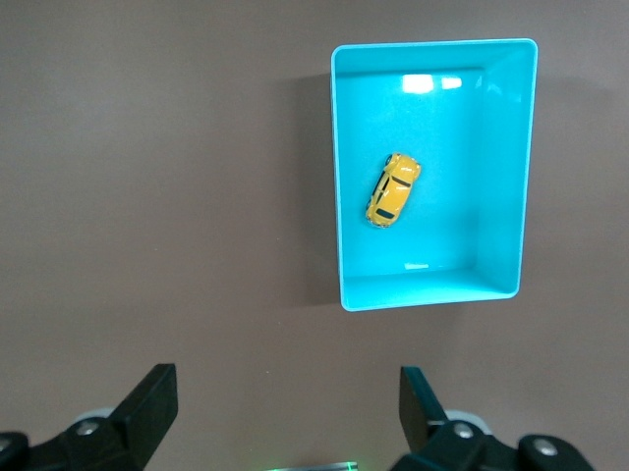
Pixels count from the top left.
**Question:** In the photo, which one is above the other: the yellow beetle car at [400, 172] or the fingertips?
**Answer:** the yellow beetle car at [400, 172]

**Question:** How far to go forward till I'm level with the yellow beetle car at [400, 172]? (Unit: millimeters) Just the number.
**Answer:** 380

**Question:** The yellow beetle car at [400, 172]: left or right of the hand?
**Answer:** right

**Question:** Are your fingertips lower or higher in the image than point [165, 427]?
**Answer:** higher

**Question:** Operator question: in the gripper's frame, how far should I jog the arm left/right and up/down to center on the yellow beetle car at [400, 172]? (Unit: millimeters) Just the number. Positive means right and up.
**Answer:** [131, 107]

